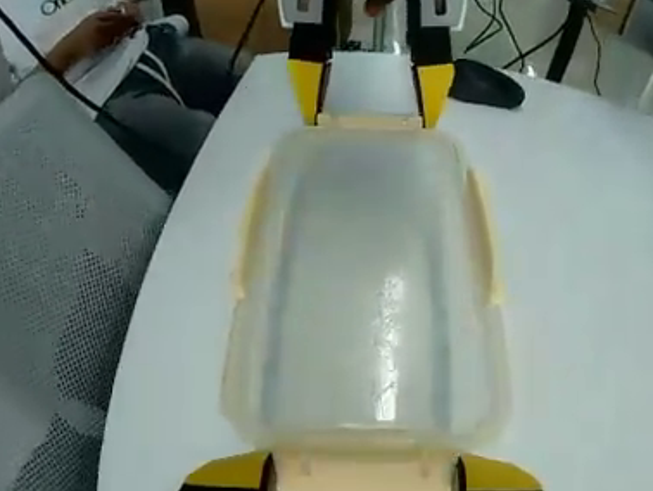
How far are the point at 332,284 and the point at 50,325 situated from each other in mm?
201

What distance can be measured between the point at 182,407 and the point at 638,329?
339 millimetres

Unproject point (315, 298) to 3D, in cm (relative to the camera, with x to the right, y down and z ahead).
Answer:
(-0.7, 3.1, 21.2)

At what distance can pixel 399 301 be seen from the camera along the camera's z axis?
20.4 cm

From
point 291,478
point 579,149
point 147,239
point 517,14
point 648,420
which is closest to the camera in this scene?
point 291,478

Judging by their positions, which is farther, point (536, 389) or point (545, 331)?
point (545, 331)

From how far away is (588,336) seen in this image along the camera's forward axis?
0.206 metres

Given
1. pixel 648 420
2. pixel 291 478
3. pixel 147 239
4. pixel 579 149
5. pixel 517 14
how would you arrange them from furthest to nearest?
pixel 517 14 → pixel 579 149 → pixel 147 239 → pixel 648 420 → pixel 291 478

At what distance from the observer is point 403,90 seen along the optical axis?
37.2cm

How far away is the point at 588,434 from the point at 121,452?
1.003ft

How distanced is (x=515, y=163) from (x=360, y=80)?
0.196m

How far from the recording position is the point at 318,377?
186mm

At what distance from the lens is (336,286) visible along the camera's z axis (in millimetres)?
214

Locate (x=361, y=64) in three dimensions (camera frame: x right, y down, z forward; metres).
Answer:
(0.039, -0.225, 0.411)

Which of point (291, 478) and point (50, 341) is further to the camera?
point (50, 341)

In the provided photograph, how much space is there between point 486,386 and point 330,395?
92mm

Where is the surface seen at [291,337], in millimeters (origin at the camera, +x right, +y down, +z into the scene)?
(-21, 52, 201)

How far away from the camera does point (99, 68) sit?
0.628 m

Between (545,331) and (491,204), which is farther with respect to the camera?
(491,204)

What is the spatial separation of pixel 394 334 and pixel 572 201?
22.3 cm

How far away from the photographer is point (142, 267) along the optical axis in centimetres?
27.0

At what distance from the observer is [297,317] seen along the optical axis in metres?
0.208

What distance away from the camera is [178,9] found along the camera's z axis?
1.434 m
